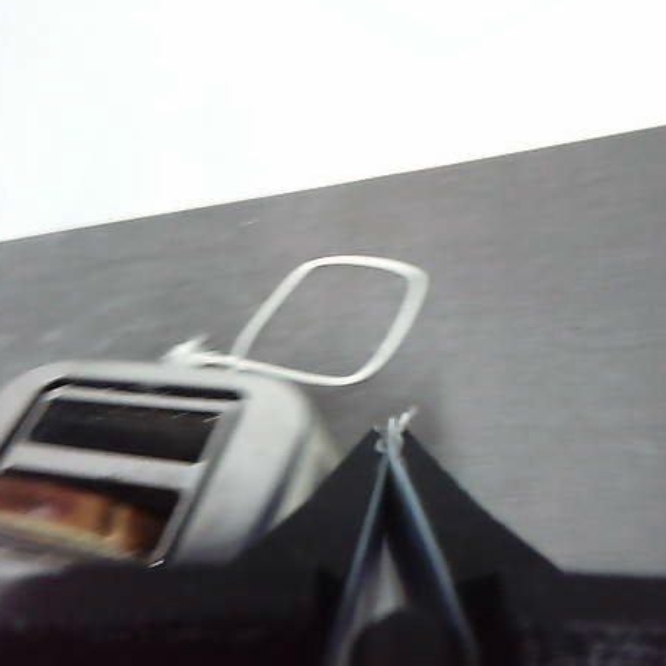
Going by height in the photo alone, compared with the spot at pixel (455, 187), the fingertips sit lower.
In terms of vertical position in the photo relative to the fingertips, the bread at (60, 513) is further down.
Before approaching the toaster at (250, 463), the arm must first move 3.4 inches to the left and 5.7 inches down.
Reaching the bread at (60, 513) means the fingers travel 7.6 inches to the left, 6.7 inches down and 7.7 inches forward.
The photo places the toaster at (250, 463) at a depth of 14.9 inches.
